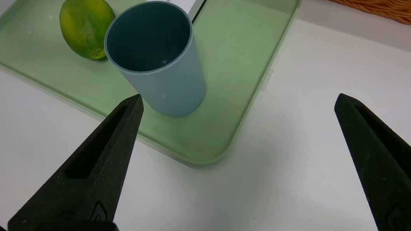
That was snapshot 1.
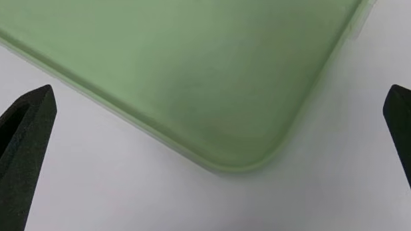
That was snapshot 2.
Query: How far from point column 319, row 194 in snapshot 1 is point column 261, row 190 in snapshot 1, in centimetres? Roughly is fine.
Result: 5
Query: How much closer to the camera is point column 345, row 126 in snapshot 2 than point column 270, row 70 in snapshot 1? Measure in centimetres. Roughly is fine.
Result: 4
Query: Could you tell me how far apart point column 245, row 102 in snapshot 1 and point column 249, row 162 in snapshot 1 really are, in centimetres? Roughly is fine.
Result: 7
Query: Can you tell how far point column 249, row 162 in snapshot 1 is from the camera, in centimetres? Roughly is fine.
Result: 26
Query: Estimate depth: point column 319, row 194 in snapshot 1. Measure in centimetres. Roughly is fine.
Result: 24
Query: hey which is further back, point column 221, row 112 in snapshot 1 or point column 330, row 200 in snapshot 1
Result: point column 221, row 112 in snapshot 1
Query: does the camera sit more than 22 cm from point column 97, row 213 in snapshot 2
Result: Yes.
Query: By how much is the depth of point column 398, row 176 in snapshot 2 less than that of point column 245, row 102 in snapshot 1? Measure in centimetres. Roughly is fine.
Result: 4
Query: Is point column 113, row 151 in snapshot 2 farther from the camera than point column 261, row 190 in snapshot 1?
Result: Yes.
